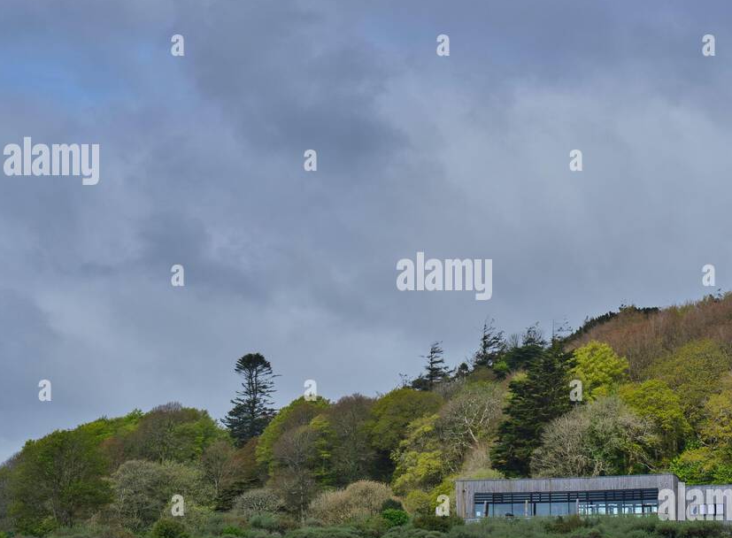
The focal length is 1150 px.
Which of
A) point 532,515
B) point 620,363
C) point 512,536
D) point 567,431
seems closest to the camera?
point 512,536

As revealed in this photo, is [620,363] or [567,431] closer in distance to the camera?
[567,431]

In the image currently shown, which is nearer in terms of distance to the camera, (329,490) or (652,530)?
(652,530)

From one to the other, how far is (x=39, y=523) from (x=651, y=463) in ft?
109

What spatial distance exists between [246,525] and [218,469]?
2544 centimetres

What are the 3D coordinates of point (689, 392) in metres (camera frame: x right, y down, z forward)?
(19.63, 7.50, 68.44)

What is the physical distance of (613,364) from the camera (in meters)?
77.7

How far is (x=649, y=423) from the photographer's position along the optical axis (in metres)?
64.2

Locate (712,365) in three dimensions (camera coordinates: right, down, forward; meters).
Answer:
(21.90, 6.10, 71.04)

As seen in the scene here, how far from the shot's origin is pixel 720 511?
174 feet

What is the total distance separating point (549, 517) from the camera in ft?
154

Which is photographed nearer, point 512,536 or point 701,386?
point 512,536

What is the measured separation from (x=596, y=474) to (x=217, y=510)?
2205 centimetres

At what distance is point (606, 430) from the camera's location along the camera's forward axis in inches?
2501

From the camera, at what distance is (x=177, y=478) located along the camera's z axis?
66127 mm

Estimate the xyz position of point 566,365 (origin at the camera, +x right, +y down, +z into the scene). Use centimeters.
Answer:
(1335, 641, 7575)

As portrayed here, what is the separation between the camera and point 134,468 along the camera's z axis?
64.9 meters

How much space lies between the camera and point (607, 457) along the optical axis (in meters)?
63.3

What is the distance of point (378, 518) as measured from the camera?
1883 inches

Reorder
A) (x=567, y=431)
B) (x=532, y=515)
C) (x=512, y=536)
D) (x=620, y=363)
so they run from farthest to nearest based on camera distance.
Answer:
(x=620, y=363) → (x=567, y=431) → (x=532, y=515) → (x=512, y=536)

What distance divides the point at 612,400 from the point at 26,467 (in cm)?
3289

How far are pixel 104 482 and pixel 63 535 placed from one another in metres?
18.7

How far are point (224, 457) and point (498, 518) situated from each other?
109ft
